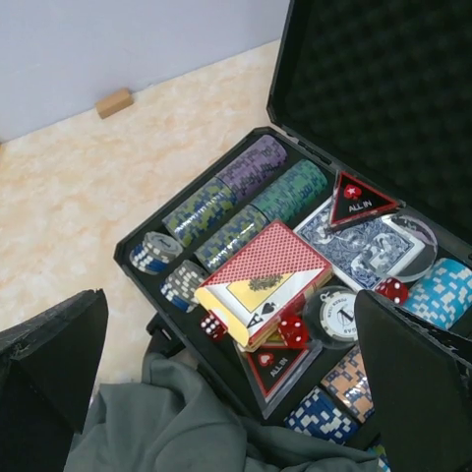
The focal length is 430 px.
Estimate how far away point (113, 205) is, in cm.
51.1
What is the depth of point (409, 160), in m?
0.349
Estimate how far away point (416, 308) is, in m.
0.311
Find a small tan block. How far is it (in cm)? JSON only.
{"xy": [117, 100], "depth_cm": 58.8}
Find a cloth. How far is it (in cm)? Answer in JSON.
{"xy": [149, 413], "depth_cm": 33.8}
